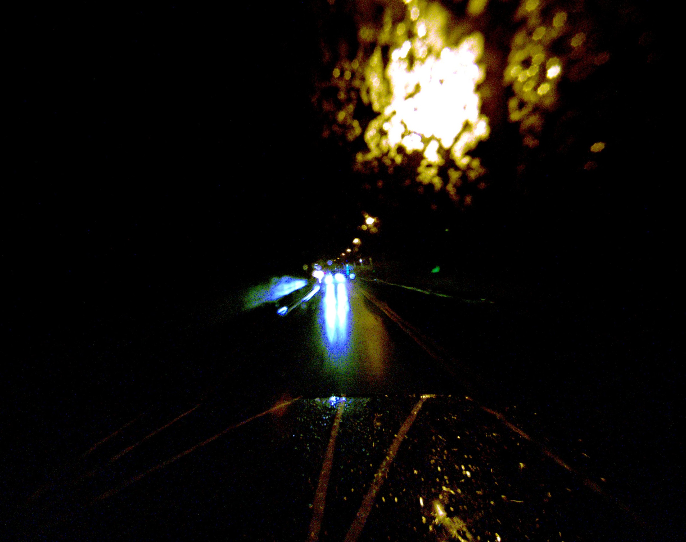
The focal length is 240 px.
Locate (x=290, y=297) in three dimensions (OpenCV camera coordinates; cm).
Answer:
(-333, 144, 1479)

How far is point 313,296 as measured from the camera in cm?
1649

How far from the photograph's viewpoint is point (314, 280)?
115 ft

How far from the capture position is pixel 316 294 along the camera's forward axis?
17.8m

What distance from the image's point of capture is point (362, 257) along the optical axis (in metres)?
52.3

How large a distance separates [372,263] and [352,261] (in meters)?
23.2

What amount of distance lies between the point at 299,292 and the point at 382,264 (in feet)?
68.5

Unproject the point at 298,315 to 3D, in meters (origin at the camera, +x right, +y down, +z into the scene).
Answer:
(-1.83, 1.65, 9.59)

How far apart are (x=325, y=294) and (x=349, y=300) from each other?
397 cm

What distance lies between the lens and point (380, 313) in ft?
30.9

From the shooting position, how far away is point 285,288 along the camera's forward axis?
14774 mm

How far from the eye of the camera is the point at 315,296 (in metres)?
16.7

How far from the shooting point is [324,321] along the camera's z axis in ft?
26.9

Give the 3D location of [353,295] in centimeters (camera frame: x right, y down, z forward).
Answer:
(61, 147, 1611)

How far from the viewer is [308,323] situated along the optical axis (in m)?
7.93
